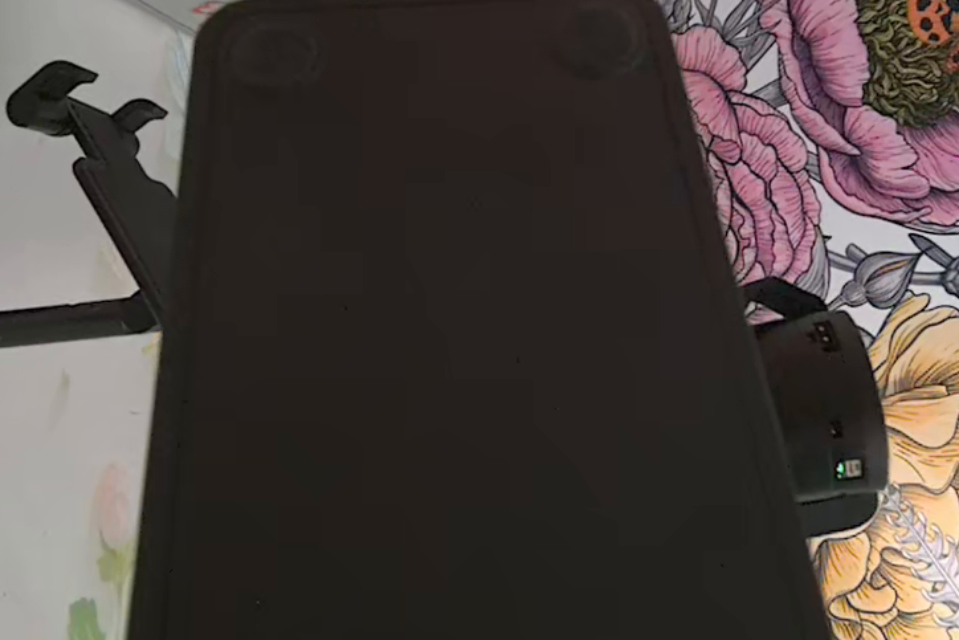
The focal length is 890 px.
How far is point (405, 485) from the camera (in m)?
0.092
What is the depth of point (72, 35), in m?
0.461
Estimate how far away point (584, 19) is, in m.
0.122
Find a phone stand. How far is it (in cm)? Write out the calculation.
Position in the image: (472, 493)
Endpoints: (142, 510), (802, 510)
Apparent span = 802 - 142 = 660 px
Physical span ≈ 6.8 cm
Depth = focal length × physical span / apparent span = 890 × 6.8 / 660 = 9.2 cm
